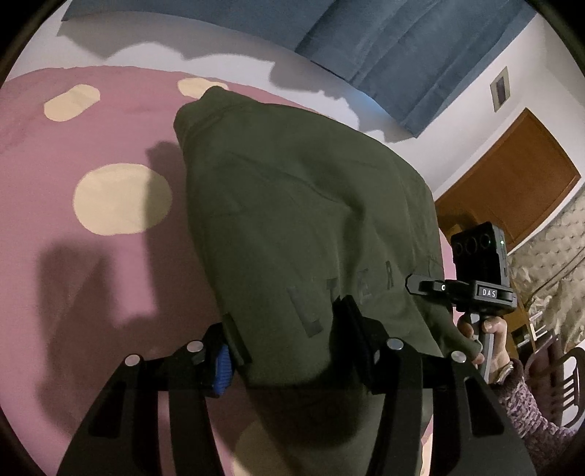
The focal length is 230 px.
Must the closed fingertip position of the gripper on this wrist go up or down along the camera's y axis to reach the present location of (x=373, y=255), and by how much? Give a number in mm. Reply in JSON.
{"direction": "up", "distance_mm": 28}

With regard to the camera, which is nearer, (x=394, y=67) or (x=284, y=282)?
(x=284, y=282)

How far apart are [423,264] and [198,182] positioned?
19.9 cm

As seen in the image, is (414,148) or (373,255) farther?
(414,148)

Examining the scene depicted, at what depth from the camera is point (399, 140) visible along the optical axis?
101.8cm

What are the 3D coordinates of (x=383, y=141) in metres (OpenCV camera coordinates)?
(0.452, -0.527, 0.994)

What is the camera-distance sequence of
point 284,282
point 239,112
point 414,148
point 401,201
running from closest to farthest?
point 284,282 < point 239,112 < point 401,201 < point 414,148

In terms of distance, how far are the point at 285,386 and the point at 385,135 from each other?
1.166 meters

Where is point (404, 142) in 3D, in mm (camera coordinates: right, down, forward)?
(614, -573, 1046)

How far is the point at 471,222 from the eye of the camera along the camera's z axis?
150.3cm

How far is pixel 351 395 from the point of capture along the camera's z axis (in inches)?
3.13

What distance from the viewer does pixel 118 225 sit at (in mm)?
145

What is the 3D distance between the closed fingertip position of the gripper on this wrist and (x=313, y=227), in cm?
4.6

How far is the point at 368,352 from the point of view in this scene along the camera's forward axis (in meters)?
0.073

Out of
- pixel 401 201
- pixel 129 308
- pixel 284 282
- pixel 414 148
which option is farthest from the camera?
pixel 414 148

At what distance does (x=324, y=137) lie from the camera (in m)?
0.168

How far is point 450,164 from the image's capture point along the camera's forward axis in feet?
4.715

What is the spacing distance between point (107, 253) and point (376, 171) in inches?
9.35

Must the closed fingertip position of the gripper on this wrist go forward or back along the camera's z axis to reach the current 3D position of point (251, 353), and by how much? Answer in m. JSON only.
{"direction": "back", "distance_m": 0.050}

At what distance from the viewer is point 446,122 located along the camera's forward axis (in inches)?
38.59

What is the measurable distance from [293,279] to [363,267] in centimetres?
6.0

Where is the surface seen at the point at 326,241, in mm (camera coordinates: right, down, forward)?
(18, -2, 124)

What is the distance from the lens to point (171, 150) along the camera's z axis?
0.711ft

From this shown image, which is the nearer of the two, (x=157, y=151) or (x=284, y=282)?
(x=284, y=282)

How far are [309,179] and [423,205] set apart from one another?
149 mm

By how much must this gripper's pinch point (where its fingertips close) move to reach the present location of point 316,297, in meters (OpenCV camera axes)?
(0.010, -0.012, -0.034)

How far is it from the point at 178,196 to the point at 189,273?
81mm
